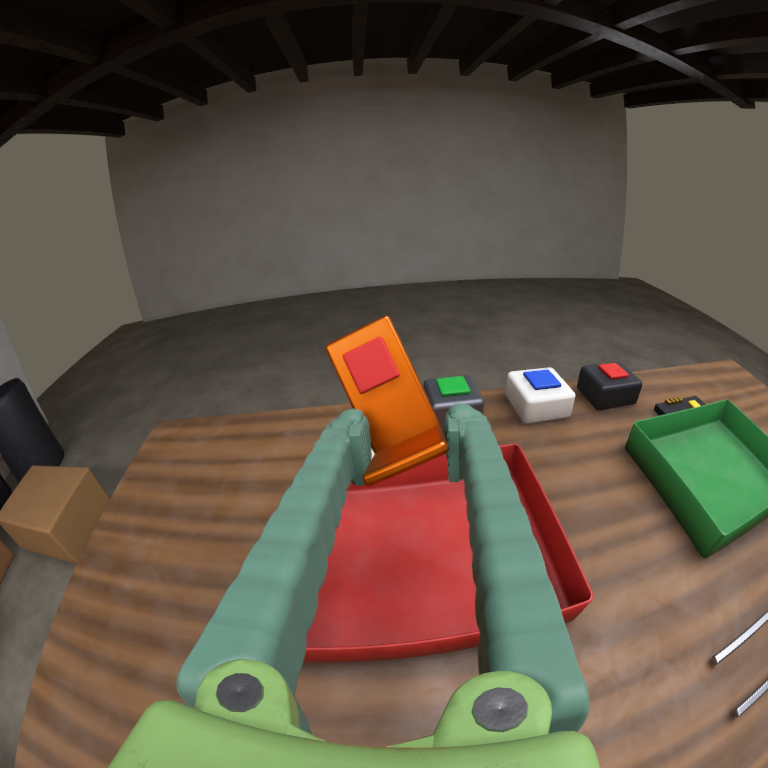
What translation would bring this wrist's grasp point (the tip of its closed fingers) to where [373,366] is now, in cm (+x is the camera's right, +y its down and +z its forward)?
(-2.2, -4.8, 0.3)

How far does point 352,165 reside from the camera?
3.283 metres

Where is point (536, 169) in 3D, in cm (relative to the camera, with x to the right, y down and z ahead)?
(179.0, -251.8, 335.7)

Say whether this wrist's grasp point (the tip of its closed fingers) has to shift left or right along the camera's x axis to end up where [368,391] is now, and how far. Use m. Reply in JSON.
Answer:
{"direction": "left", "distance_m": 0.026}

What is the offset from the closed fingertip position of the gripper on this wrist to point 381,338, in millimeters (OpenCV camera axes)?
(-17, -66, 2)

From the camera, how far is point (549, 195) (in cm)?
352.4

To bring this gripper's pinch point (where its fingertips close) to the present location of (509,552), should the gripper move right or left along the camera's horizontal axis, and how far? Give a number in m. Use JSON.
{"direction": "right", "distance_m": 0.019}

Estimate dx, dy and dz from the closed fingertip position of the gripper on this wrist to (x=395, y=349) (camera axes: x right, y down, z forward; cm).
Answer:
(-0.8, -5.9, 0.6)

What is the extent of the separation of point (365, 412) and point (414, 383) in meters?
0.039

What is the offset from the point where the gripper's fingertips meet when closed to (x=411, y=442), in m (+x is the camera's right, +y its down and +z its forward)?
(0.002, 0.000, -0.015)

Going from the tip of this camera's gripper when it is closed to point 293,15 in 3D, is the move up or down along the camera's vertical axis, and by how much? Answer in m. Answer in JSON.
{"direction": "up", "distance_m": 2.710}

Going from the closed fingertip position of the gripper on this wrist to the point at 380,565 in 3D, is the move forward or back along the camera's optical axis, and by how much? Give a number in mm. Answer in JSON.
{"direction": "forward", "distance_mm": 107}

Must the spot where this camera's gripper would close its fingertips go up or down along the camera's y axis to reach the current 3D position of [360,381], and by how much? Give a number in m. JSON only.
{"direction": "up", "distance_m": 0.038}

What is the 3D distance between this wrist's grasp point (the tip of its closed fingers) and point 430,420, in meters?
0.020

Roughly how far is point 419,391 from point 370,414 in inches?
1.44

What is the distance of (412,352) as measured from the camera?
2482 millimetres

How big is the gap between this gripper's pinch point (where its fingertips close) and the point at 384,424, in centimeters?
1.9

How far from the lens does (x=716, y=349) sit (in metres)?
2.240

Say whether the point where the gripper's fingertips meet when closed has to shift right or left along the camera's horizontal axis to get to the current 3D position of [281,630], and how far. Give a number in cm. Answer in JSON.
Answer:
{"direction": "left", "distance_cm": 4.0}

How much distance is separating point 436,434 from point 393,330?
7.7cm
